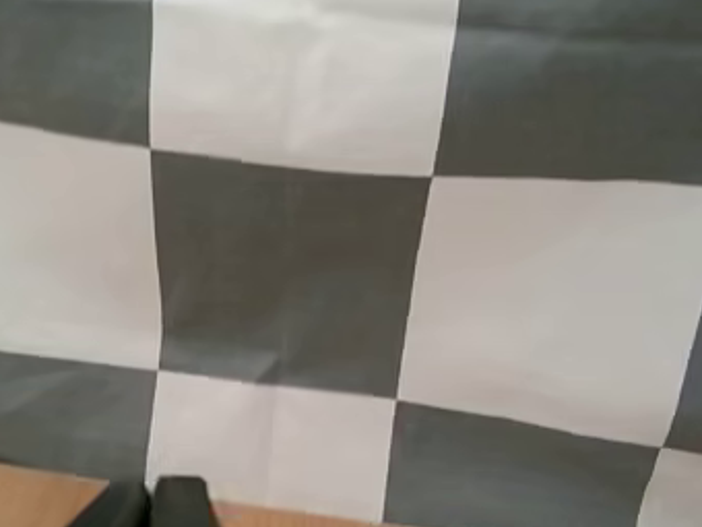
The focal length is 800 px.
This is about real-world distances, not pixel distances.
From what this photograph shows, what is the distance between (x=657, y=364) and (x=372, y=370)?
0.535ft

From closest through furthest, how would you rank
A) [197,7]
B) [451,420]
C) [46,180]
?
[197,7] < [46,180] < [451,420]

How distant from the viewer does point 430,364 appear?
50.2 centimetres

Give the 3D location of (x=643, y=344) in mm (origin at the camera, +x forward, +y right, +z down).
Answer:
(474, 163, 46)

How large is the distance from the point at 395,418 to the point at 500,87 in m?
0.22

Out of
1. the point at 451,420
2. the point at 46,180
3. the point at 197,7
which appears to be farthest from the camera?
the point at 451,420

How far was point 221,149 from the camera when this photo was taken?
442 mm

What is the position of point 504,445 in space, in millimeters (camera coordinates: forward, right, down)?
(512, 94, 114)

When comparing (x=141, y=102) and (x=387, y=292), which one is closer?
(x=141, y=102)

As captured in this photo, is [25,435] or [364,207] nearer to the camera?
[364,207]

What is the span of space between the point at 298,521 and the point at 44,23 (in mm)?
336

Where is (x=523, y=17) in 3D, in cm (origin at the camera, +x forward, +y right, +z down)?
(39.9, 8.1, -11.7)

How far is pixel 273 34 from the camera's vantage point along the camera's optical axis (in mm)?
417

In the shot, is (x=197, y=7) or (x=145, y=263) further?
(x=145, y=263)

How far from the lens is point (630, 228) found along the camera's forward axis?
1.482 feet

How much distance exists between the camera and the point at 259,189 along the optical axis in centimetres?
45.0

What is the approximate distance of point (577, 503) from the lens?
1.695 ft

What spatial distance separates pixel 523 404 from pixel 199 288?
210 mm

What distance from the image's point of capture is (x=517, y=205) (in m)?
0.45

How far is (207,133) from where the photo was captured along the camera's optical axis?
43.8cm

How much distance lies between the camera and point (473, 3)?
0.40 metres

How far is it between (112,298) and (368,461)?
7.68 inches

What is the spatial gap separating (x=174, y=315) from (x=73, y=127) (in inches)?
5.20
